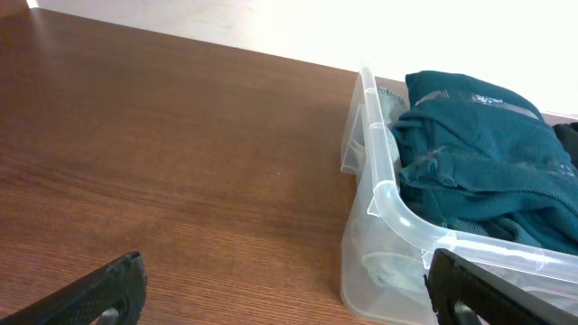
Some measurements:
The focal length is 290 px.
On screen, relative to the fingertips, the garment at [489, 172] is higher.
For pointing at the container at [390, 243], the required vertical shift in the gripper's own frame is down.
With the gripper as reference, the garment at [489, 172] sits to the right.
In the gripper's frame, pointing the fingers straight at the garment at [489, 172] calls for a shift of 13.9 cm to the right and 2.3 cm down.
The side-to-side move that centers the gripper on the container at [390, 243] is 5.3 cm to the right.
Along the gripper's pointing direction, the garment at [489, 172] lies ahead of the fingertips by 10.9 cm.
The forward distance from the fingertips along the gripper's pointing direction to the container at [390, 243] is 4.9 cm.
